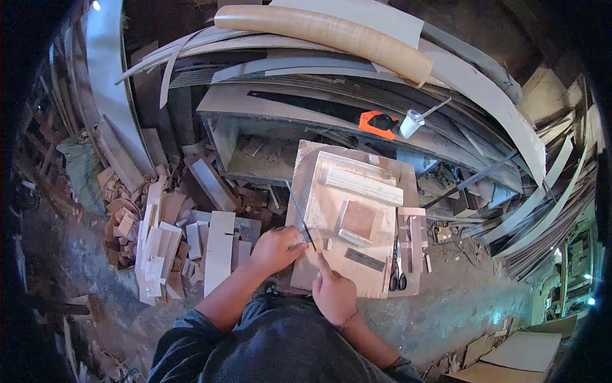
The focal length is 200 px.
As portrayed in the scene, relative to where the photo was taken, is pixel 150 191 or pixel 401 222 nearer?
pixel 401 222

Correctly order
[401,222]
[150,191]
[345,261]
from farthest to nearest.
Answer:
[150,191] → [401,222] → [345,261]

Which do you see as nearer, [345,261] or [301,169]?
[345,261]

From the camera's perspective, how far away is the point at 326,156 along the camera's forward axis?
21.11 inches

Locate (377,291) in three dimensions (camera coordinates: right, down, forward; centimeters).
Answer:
(16.6, 23.2, 42.6)

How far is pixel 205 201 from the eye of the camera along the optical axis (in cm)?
132.1

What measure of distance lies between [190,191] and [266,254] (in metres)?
1.244

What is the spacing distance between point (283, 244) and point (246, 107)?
1.434 feet

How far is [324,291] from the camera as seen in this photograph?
358mm

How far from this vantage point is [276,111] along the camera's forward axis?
559 mm

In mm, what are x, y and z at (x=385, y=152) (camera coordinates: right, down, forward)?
(430, -261, 1050)

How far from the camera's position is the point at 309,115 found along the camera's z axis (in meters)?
0.578

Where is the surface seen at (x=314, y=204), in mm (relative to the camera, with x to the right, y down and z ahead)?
(9, 15, 487)

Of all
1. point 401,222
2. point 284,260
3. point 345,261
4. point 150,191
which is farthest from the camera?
point 150,191

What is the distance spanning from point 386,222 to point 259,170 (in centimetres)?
77.3

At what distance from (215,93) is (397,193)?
68.4 cm

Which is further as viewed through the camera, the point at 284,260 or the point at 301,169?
the point at 301,169

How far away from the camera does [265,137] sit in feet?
3.281

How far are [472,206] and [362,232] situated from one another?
110.4cm

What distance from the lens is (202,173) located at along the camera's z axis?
4.298 ft

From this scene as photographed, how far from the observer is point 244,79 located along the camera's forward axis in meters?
0.546

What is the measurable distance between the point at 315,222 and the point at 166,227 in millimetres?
690

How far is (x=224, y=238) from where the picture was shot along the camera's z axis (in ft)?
2.518
